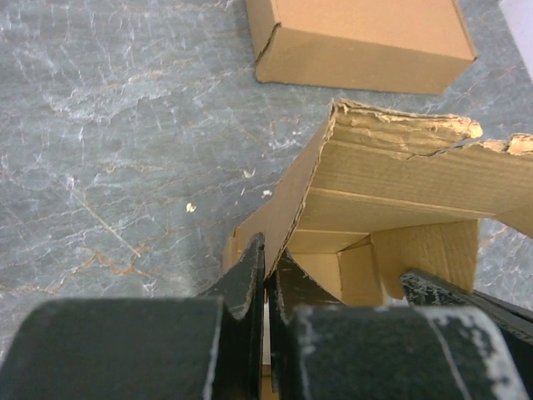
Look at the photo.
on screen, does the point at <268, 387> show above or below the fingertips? Below
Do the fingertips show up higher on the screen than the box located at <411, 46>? No
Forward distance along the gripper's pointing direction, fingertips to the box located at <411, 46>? 269 millimeters
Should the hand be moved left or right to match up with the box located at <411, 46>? Right
